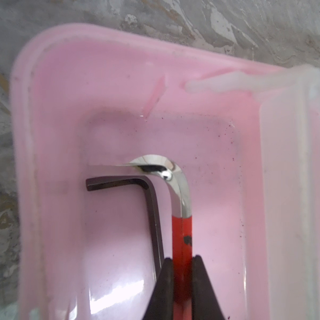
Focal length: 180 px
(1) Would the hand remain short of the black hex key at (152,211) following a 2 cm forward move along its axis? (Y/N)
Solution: Y
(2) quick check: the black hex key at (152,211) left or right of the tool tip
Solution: left
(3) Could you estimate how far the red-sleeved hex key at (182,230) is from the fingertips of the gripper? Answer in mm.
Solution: 21 mm
